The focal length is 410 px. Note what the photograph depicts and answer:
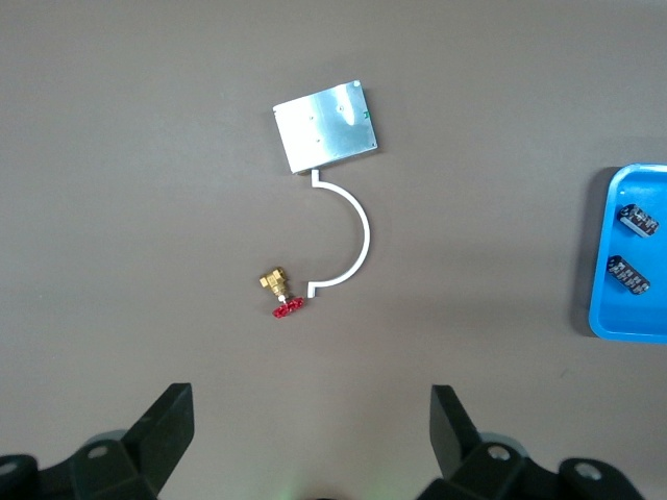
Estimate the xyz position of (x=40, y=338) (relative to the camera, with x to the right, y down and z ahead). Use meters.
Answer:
(-0.515, 0.145, 0.694)

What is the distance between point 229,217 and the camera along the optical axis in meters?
0.645

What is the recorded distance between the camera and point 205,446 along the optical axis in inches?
27.89

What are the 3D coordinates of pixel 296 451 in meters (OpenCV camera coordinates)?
(-0.070, 0.344, 0.700)

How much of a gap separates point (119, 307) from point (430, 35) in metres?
0.657

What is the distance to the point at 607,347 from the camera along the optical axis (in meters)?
0.643

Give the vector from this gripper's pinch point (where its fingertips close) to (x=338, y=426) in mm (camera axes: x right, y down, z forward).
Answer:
(13, 232, 524)

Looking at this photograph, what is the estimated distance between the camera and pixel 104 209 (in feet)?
2.146

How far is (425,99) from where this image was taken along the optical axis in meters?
0.601

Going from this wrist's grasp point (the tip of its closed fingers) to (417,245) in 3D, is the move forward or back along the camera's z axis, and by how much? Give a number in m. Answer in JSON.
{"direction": "forward", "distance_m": 0.470}

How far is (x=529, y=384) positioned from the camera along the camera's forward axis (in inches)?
25.93

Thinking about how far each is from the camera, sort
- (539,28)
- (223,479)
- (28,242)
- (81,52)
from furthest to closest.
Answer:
(223,479) → (28,242) → (81,52) → (539,28)

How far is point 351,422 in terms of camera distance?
2.251ft

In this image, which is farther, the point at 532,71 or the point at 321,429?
the point at 321,429

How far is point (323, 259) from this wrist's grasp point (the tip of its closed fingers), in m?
0.485

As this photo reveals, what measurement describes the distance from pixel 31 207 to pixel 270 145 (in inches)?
16.25

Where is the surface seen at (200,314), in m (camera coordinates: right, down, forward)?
(-0.227, 0.099, 0.672)

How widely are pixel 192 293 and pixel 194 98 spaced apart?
1.015 feet

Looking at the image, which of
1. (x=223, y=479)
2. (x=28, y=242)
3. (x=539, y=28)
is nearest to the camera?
(x=539, y=28)

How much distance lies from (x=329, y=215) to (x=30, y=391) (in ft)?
2.027

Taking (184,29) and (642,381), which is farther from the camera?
(642,381)

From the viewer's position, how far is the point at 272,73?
23.92 inches

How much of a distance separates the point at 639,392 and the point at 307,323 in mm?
550

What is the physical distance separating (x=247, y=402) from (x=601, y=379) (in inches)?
23.15

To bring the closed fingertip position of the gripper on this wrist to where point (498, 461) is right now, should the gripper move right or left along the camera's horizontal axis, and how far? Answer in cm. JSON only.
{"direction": "right", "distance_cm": 5.1}

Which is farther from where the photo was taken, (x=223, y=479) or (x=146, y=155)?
(x=223, y=479)

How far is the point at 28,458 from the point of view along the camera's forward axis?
0.327ft
